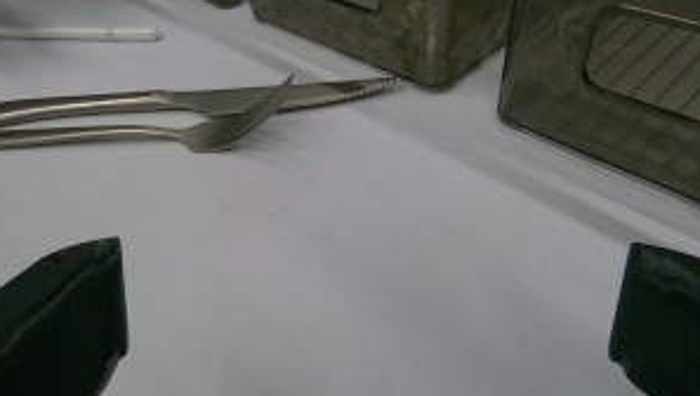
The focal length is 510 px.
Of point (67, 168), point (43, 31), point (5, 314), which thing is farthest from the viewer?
point (43, 31)

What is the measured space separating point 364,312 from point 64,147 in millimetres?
180

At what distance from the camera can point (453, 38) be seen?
0.778ft

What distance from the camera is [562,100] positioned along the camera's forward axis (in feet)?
0.668

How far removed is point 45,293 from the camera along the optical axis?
0.064 meters

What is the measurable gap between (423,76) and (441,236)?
0.306 ft

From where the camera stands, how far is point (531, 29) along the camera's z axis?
0.196 metres

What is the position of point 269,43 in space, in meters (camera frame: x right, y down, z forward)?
(-0.047, -0.090, 0.299)

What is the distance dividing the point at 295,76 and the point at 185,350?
159mm

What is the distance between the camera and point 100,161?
9.38 inches

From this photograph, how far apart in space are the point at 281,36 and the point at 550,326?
0.726 feet

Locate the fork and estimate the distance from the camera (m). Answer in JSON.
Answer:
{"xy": [109, 133], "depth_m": 0.247}

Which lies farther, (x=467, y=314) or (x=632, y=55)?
(x=632, y=55)

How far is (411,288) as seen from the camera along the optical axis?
0.174m

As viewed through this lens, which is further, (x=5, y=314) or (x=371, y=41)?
(x=371, y=41)

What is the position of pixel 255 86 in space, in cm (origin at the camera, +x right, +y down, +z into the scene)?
(-5.0, -5.9, 27.0)

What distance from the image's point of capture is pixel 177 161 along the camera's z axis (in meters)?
0.232

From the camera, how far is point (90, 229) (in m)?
0.207

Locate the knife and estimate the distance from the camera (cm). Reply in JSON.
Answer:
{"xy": [173, 100], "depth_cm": 25.9}
